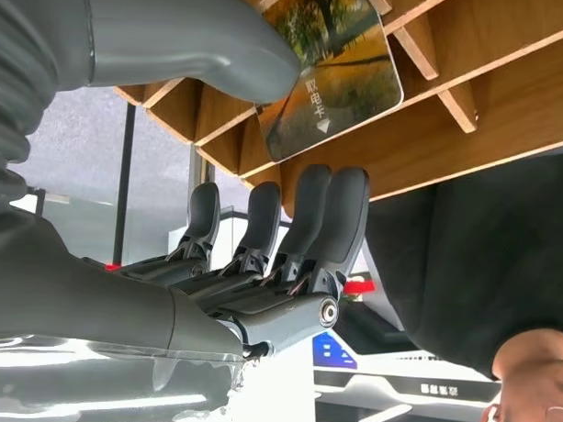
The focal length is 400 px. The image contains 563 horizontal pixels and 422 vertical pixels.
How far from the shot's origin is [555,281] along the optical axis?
1.718 ft

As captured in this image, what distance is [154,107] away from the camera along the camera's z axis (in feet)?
0.509

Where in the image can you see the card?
(332, 65)

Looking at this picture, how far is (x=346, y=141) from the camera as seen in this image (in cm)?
17.6

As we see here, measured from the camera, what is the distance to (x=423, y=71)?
113mm
